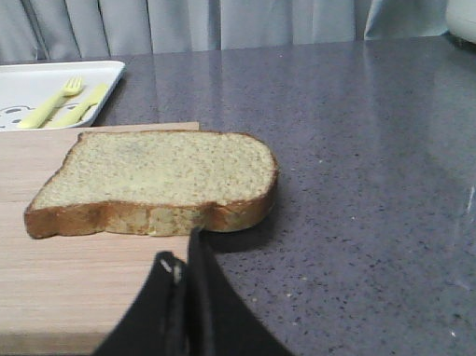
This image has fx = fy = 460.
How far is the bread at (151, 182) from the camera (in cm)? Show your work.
Physical size ≈ 14.0 cm
Edges: (44, 185), (276, 180)
Apparent size = √((276 − 44)² + (185 − 180)²) = 232 px
Distance = focal length × physical size ÷ apparent size = 460 × 14.0 ÷ 232 = 27.8 cm
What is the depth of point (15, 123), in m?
0.482
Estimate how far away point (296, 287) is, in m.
0.234
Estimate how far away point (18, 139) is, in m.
0.402
